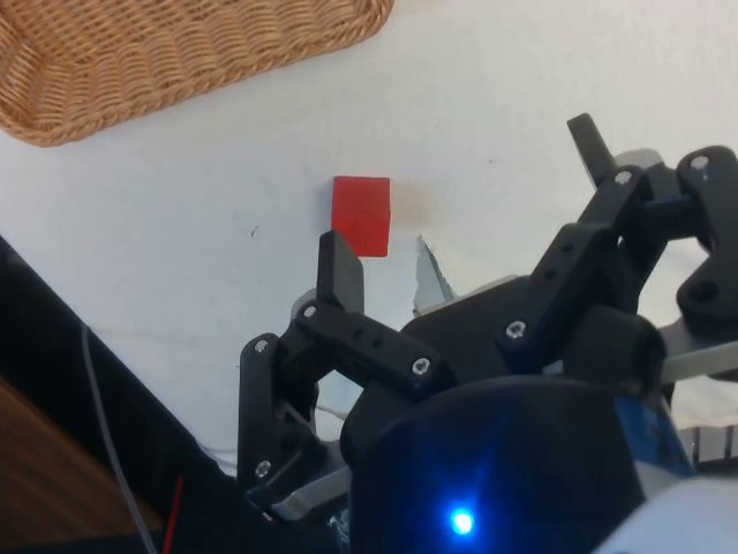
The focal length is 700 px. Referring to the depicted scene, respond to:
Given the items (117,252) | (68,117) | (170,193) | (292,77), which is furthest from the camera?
(117,252)

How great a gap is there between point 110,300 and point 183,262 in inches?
4.04

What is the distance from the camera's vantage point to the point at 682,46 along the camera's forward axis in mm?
518

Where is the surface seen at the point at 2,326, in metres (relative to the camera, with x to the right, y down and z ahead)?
(-0.437, 0.043, 0.840)

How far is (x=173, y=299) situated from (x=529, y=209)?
0.368 metres

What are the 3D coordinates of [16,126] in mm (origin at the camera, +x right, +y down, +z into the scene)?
(-249, -114, 496)

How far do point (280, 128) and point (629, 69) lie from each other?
273 millimetres

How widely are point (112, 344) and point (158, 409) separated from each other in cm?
21.7

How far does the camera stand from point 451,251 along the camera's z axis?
67.0 centimetres

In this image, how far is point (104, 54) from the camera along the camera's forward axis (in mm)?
511

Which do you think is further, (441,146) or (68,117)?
(441,146)

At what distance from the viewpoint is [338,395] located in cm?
83.6

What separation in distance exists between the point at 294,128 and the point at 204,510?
0.805m

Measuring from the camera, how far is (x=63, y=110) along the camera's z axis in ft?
1.663

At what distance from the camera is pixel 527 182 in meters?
0.610

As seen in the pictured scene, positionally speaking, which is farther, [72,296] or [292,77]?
[72,296]

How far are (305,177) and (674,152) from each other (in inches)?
12.21

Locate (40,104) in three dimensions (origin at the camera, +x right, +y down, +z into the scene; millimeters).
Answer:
(-237, -133, 508)

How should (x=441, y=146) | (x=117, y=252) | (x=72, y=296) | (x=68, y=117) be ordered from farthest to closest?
1. (x=72, y=296)
2. (x=117, y=252)
3. (x=441, y=146)
4. (x=68, y=117)

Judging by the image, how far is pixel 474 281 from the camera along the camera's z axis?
701mm

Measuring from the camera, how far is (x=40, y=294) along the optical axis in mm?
791

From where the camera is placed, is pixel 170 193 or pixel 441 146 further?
pixel 170 193

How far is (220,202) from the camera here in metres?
0.630
